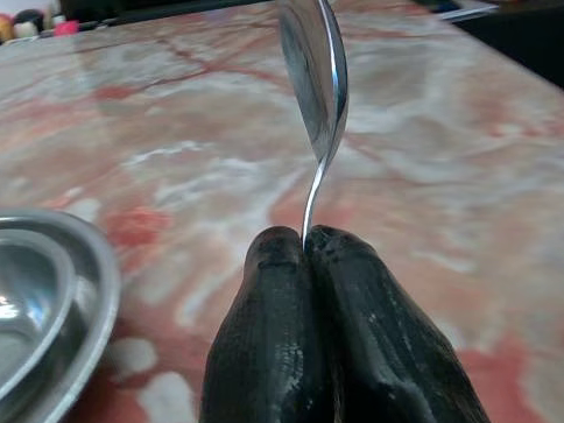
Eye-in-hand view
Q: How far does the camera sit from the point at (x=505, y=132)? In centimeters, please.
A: Roughly 35.1cm.
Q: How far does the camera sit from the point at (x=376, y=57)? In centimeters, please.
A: Roughly 51.0cm.
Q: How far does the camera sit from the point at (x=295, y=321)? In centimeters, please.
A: Roughly 6.6cm.
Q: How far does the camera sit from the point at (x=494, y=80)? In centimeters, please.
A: Roughly 42.7cm.
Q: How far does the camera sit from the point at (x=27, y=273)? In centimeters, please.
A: Roughly 22.1cm.
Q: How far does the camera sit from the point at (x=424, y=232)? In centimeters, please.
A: Roughly 26.8cm.
